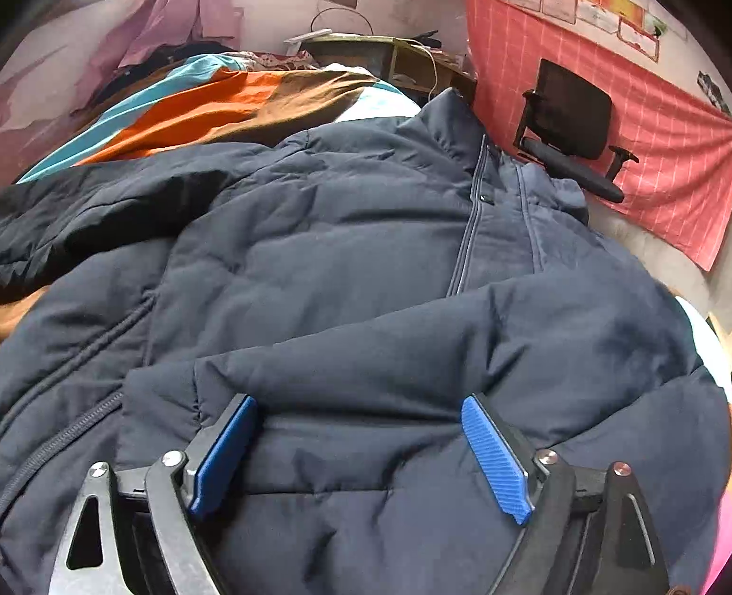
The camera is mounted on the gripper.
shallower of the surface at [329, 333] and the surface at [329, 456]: The surface at [329, 456].
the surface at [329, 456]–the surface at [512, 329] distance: 3.8 inches.
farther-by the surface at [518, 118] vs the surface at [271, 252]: 42.2 inches.
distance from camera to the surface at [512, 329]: 4.8 inches.
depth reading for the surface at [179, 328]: 4.7 inches.
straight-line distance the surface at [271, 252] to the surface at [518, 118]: 66.9 inches.
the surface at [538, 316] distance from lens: 4.9 inches.
